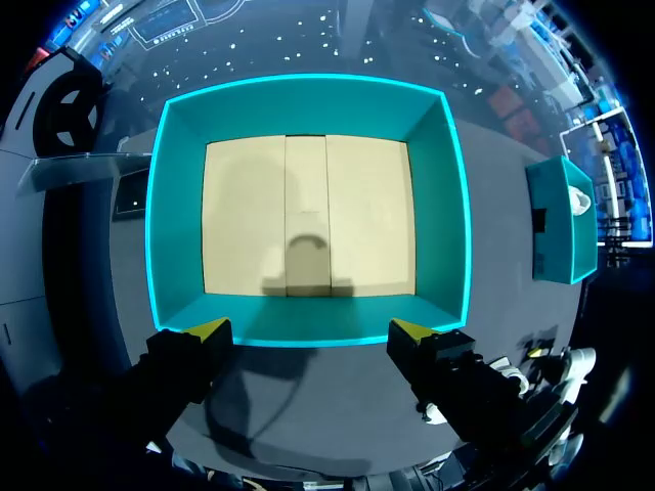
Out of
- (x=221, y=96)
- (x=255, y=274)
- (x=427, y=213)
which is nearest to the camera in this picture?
(x=221, y=96)

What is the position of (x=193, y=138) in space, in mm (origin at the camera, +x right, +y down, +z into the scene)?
(-200, -169, 277)

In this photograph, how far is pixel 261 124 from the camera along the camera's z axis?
0.288 m

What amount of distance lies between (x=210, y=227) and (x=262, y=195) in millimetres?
102

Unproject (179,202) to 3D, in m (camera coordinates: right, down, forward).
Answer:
(-0.197, -0.059, 0.259)

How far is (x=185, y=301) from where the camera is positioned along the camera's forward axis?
26.5 centimetres

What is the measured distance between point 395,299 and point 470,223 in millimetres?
164

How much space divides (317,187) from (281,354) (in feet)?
0.939

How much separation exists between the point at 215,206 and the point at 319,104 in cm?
22.5

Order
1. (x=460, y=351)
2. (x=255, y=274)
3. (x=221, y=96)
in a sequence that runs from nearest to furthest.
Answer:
1. (x=460, y=351)
2. (x=221, y=96)
3. (x=255, y=274)

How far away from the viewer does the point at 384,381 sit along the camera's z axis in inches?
13.51

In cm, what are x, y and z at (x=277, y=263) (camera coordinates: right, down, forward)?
(-6.2, 3.0, 32.9)

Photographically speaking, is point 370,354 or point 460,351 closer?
point 460,351

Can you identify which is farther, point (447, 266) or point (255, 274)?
point (255, 274)

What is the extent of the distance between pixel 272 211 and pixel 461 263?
273 millimetres

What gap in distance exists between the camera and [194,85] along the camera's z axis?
0.331m

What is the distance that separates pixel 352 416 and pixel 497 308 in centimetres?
40.0

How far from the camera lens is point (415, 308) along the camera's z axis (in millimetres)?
265

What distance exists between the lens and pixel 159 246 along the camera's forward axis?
0.213 m

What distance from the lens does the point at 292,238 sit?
32.9cm

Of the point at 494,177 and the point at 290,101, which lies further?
the point at 494,177

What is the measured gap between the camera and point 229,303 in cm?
29.0

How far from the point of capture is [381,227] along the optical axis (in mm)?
334
